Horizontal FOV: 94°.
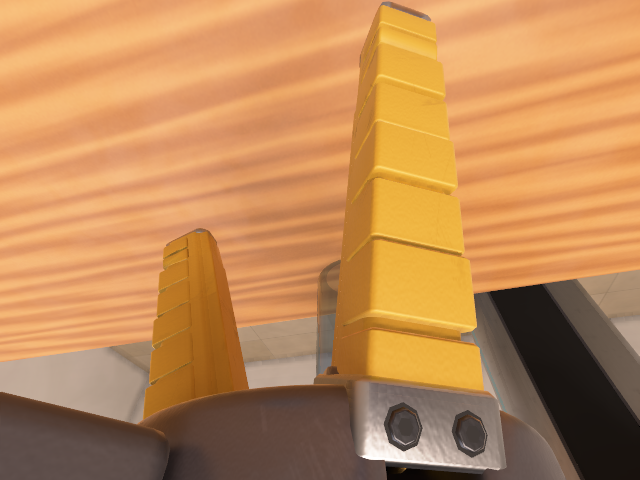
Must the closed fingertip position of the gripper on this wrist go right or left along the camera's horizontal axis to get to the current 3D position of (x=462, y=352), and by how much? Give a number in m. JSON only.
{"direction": "right", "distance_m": 0.016}

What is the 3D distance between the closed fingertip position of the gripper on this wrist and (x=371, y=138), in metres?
0.083

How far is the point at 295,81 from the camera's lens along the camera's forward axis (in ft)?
0.557

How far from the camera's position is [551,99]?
0.175 m

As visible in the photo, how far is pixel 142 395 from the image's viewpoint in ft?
6.547

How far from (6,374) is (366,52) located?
201.7 centimetres

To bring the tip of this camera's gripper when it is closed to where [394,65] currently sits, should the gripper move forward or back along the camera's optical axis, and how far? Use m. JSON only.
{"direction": "back", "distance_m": 0.073}

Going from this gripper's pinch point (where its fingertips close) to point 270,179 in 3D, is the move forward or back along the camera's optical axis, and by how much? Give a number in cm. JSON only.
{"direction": "forward", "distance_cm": 7.2}

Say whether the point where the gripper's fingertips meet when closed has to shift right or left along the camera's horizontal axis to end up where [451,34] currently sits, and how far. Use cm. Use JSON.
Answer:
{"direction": "right", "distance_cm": 6.4}

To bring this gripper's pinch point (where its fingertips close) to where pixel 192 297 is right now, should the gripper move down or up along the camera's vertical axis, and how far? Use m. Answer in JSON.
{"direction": "down", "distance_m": 0.035}

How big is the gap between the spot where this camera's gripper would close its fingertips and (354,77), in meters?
0.084

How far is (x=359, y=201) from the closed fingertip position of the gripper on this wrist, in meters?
0.083

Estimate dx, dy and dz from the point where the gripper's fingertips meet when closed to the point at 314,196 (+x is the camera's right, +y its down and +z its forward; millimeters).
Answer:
(-8, -19, 82)

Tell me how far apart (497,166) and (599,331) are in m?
0.662

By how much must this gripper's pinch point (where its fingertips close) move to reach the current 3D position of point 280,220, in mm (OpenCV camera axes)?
(-35, -2, 98)

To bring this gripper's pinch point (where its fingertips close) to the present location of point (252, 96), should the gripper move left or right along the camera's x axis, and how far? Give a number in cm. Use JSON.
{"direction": "left", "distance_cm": 4.4}

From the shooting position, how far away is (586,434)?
1.672ft

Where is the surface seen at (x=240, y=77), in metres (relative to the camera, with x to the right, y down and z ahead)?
(-0.045, -0.092, 0.169)

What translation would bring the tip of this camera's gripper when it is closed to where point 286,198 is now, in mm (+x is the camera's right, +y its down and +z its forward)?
(-29, -17, 83)

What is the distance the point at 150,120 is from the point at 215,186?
5.6 centimetres
